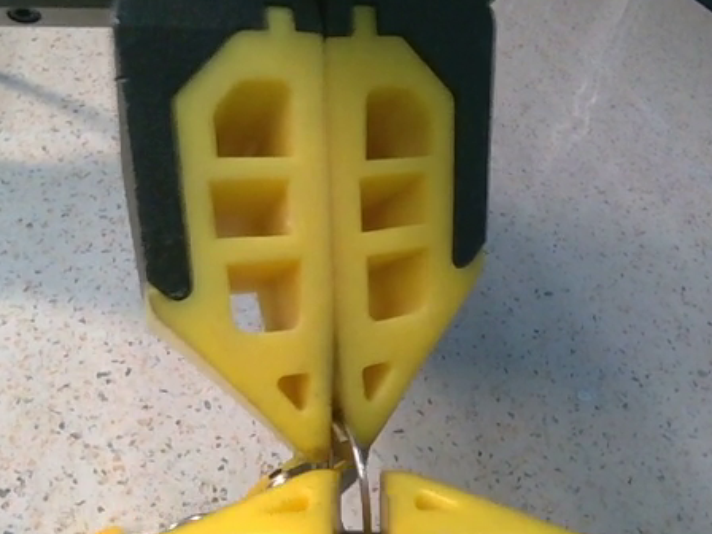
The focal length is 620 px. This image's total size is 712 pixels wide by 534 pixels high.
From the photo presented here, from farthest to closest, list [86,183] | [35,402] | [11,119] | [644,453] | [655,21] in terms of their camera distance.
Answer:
[655,21] > [11,119] > [86,183] > [644,453] > [35,402]

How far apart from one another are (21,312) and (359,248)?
0.24 meters

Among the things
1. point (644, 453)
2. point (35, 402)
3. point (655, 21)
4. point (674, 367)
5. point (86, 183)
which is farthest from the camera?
point (655, 21)

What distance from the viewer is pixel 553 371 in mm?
302

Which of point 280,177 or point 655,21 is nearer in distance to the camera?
point 280,177

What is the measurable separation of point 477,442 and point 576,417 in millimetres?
51

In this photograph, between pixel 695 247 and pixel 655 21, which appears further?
pixel 655 21

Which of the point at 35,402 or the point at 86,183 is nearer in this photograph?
the point at 35,402

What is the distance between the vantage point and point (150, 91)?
0.08 m

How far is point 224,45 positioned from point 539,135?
0.40 meters

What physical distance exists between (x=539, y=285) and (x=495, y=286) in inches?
1.05

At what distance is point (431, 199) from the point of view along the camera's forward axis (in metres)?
0.09

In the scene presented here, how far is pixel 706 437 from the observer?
28.8 centimetres

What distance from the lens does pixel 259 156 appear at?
9.2 cm

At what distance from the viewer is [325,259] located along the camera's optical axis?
0.09 meters

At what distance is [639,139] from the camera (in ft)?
1.53

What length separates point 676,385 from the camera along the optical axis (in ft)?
1.00

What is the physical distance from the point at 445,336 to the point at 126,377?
5.89 inches

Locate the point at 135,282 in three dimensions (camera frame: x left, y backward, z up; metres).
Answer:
(0.107, -0.302, -0.007)

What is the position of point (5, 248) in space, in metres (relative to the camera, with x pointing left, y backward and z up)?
(0.173, -0.304, 0.009)

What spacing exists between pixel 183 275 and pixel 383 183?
3.2 cm

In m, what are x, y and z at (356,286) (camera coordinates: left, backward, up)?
(0.000, -0.092, -0.003)

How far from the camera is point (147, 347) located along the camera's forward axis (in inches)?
10.90
